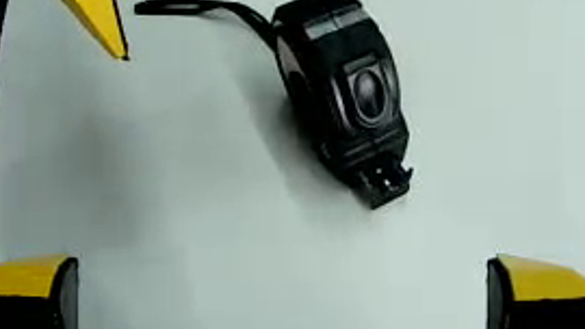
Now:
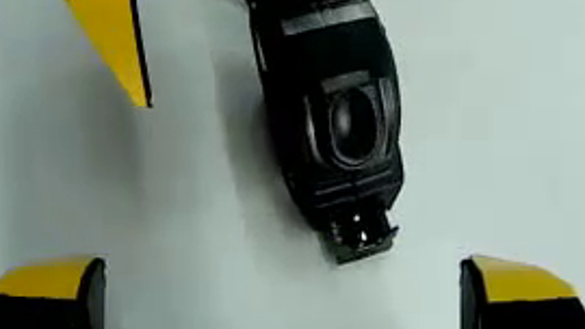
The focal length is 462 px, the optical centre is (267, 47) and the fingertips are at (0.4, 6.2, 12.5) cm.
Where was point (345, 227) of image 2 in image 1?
[372, 178]
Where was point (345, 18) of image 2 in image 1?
[349, 22]
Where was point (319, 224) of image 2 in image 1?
[351, 181]
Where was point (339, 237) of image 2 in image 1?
[370, 185]
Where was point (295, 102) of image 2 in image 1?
[322, 86]
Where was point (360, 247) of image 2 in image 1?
[387, 191]
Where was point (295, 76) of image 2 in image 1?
[321, 67]
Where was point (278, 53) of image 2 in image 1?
[304, 50]
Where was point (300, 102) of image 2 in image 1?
[327, 84]
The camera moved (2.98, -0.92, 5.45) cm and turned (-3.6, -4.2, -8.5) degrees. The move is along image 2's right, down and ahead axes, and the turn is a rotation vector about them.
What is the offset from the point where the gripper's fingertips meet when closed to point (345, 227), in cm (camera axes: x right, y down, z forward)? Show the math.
Same point in image 1: (372, 178)
Lens distortion: large, but it has little effect on this depth
Without the rotation = (372, 178) rotated by (3.6, 4.2, 8.5) degrees = (387, 166)
Shift in y = 166 - 227 = -61 px
Pixels from centre = 166 - 47 = 119 px
Depth = (focal length * move down - pixels from centre * move ahead) / shift = (462 * (-0.92) - 119 * 5.45) / (-61) = (-425.04 - 648.55) / (-61) = -1073.59 / (-61) = 17.6 cm
Right of the camera: about 3.2 cm
Down from the camera: about 7.3 cm
Offset = (right, down, depth) - fingertips = (3.2, 7.3, 17.6) - (0.4, 6.2, 12.5) = (2.8, 1.1, 5.1) cm
Between the fingers? no
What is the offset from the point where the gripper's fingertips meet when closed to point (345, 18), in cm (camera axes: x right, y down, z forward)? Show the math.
Same point in image 1: (349, 22)
Lens distortion: small
Without the rotation = (349, 22) rotated by (3.6, 4.2, 8.5) degrees = (390, 7)
Shift in x = 390 - 345 = 45 px
Pixels from centre = 390 - 267 = 123 px
Depth = (focal length * move right - pixels from centre * move ahead) / shift = (462 * 2.98 - 123 * 5.45) / 45 = (1376.76 - 670.35) / 45 = 706.41 / 45 = 15.7 cm
Right of the camera = (x - centre x) * depth / focal length = (345 - 267) * 15.7 / 462 = 2.7 cm
Down from the camera = (y - centre y) * depth / focal length = (18 - 47) * 15.7 / 462 = -1.0 cm
Offset = (right, down, depth) - fingertips = (2.7, -1.0, 15.7) - (0.4, 6.2, 12.5) = (2.3, -7.2, 3.2) cm
Between the fingers? no
